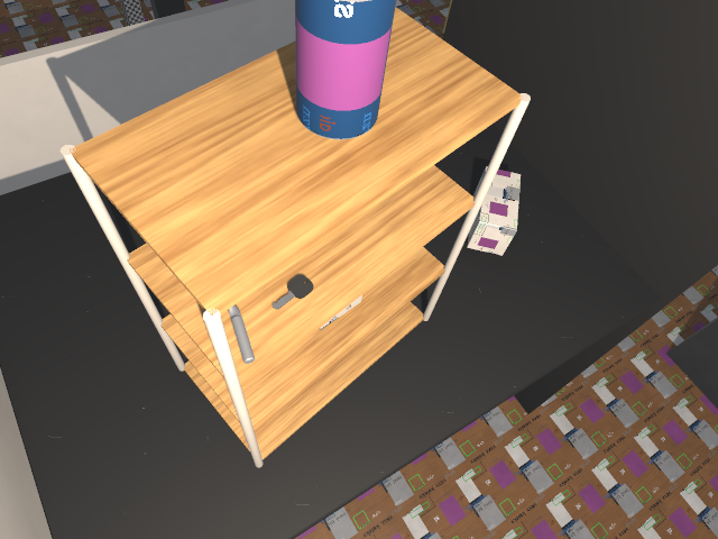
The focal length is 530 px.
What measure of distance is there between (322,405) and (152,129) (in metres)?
0.463

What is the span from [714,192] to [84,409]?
96.1cm

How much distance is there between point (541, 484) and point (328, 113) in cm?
137.5

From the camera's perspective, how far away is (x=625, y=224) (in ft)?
3.179

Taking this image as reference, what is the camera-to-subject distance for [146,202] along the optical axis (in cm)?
36.9

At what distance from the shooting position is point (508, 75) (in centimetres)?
106.6

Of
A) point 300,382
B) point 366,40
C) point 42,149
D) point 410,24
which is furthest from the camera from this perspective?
point 42,149

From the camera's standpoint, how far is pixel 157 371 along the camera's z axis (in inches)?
29.65

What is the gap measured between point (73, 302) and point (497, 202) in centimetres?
68.0

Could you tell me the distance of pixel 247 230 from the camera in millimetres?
365

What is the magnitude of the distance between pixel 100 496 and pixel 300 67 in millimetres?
586

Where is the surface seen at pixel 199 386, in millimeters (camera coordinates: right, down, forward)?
(-223, 164, 741)

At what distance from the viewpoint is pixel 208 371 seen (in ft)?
1.989

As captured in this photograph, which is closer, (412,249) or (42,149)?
(412,249)

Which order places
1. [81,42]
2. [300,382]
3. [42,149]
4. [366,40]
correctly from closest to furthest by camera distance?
[366,40], [300,382], [81,42], [42,149]

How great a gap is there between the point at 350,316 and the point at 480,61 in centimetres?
72.6

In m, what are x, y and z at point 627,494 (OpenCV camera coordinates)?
(0.739, 0.618, 1.460)

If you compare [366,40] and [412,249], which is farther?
[412,249]

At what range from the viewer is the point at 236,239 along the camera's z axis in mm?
360

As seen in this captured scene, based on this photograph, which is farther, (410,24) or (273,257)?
(410,24)

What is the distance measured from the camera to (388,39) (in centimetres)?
36.2

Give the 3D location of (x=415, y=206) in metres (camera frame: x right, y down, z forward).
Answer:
(0.061, -0.069, 0.575)

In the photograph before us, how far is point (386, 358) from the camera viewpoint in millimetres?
795
